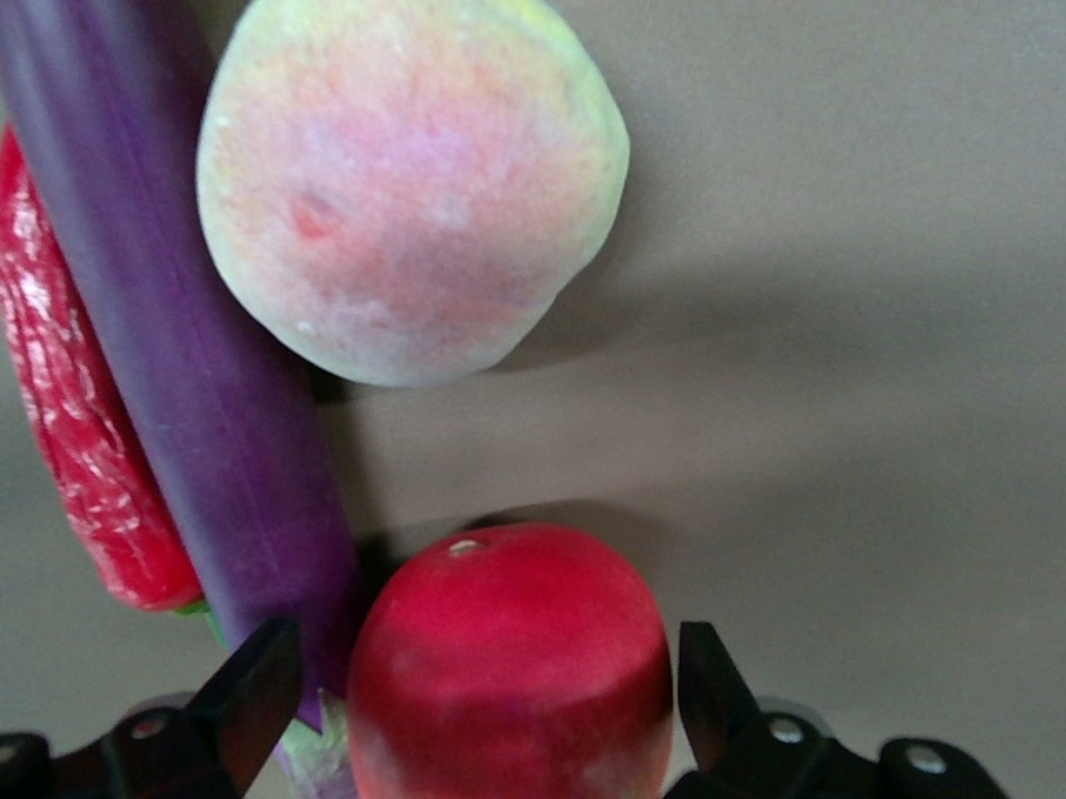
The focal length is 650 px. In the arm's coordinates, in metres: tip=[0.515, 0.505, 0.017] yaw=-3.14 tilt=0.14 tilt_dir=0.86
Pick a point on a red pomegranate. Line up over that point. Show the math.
Red pomegranate: pixel (507, 665)
Going straight down, the gripper lands at: (494, 636)
Error right in the picture ≈ 0.008 m
Error up in the picture ≈ 0.016 m, ignoring height (the point only appears below the landing spot because of the viewpoint)
Picture right, in the arm's axes = (cos(yaw), sin(yaw)) = (cos(-3.14), sin(-3.14)) = (-1.000, -0.002)
Picture up, in the arm's axes = (-sin(yaw), cos(yaw)) = (0.002, -1.000)
Move = error right * picture right + error up * picture up = 0.008 * (-1.000, -0.002) + 0.016 * (0.002, -1.000) = (-0.008, -0.016) m
New position = tip + move = (0.515, 0.505) + (-0.008, -0.016) = (0.507, 0.489) m
Distance to move = sqrt((-0.008)^2 + (-0.016)^2) = 0.018 m
Lined up already (within 0.02 m)? 0.018 < 0.02, so yes
